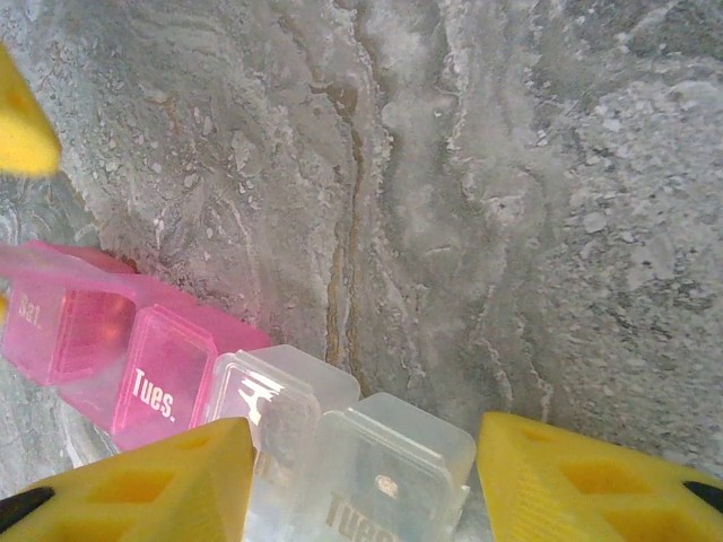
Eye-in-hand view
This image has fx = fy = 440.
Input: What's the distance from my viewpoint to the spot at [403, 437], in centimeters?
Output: 8.1 centimeters
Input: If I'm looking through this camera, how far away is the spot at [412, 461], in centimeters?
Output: 7.9 centimeters
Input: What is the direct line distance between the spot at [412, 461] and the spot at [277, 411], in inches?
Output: 1.2 inches
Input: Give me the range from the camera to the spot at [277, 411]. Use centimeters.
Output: 9.1 centimeters
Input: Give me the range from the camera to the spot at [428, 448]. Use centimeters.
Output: 8.0 centimeters
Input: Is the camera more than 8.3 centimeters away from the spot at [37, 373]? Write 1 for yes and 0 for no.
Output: 1
